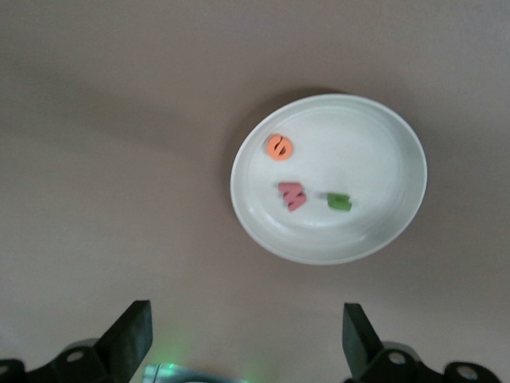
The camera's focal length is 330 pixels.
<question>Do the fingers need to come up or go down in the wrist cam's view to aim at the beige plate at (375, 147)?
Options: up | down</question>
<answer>up</answer>
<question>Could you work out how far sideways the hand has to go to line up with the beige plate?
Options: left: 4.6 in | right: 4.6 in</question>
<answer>right: 4.6 in</answer>
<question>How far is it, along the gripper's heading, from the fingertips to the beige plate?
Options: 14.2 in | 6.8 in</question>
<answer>6.8 in</answer>
